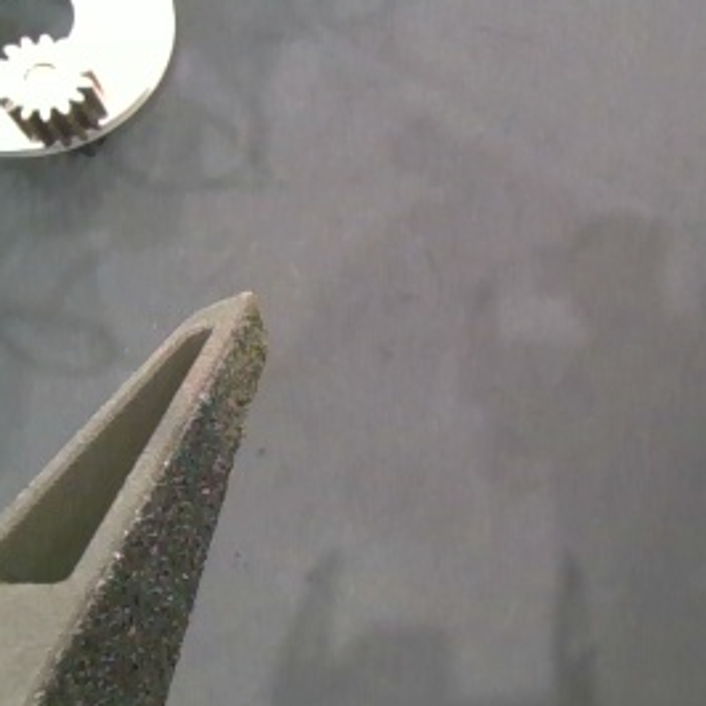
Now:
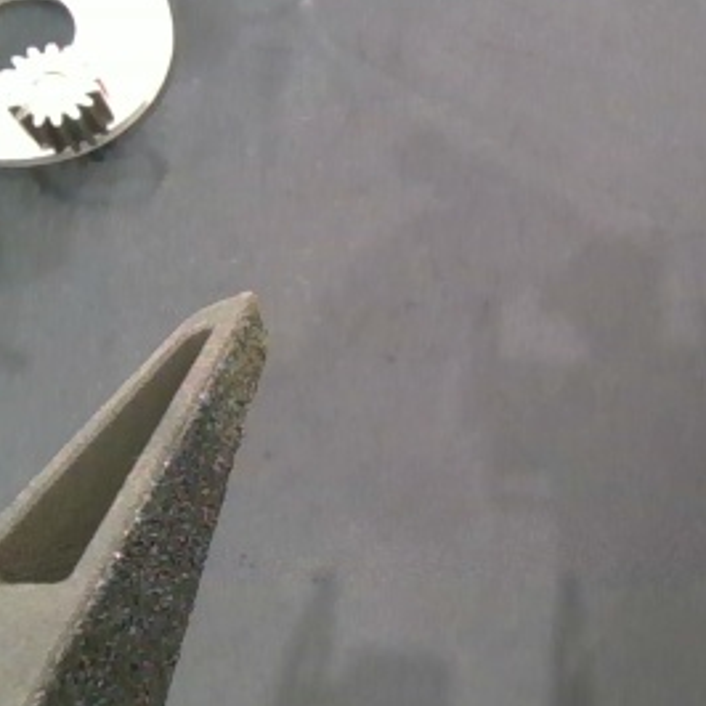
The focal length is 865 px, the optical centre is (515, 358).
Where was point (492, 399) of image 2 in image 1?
[489, 393]
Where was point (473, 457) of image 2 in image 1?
[471, 453]
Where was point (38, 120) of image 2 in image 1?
[27, 114]
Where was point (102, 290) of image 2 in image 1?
[92, 284]
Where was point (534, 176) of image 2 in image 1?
[532, 165]
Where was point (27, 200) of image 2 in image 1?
[18, 194]
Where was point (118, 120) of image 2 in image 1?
[112, 115]
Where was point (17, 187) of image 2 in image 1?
[8, 180]
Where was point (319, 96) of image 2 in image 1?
[312, 84]
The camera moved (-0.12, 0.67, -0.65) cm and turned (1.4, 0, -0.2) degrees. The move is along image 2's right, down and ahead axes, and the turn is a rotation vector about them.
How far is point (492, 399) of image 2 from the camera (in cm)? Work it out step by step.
Same point in image 1: (489, 393)
Lens distortion: small
With the camera's turn undone = (489, 393) rotated by (-1.4, 0, 0.2) degrees = (489, 414)
Disparity in y = 414 − 399 = 15 px
Pixels from centre = 414 − 358 = 56 px
Depth = (focal length × move down − pixels from centre × move ahead) / disparity = (865 × 0.67 − 56 × (-0.65)) / 15 = (579.55 − (-36.4)) / 15 = 615.95 / 15 = 41.1 cm
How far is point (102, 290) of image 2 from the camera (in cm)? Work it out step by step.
Same point in image 1: (92, 284)
Lens distortion: small
With the camera's turn undone = (92, 284) rotated by (-1.4, 0, 0.2) degrees = (93, 304)
Disparity in y = 304 − 290 = 14 px
Pixels from centre = 304 − 358 = -54 px
Depth = (focal length × move down − pixels from centre × move ahead) / disparity = (865 × 0.67 − (-54) × (-0.65)) / 14 = (579.55 − 35.1) / 14 = 544.45 / 14 = 38.9 cm
